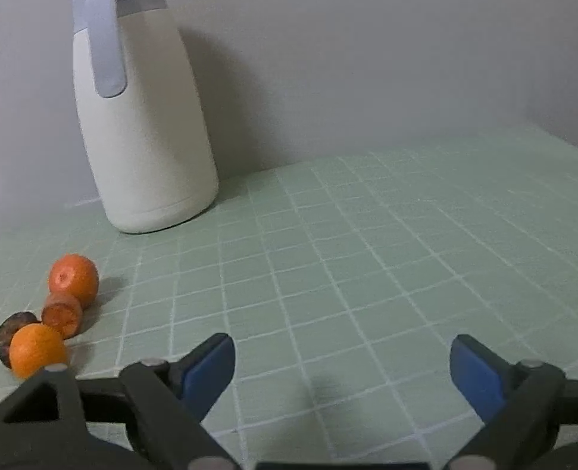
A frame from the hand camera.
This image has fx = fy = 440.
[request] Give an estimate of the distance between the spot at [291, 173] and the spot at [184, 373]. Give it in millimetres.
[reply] 409 mm.
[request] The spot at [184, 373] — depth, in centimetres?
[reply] 10.1 cm.
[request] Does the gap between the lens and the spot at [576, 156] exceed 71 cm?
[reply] No.
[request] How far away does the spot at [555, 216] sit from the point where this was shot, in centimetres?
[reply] 30.0 cm.
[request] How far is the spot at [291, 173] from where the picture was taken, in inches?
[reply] 19.5 in.
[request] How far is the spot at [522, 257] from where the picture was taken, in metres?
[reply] 0.259 m.
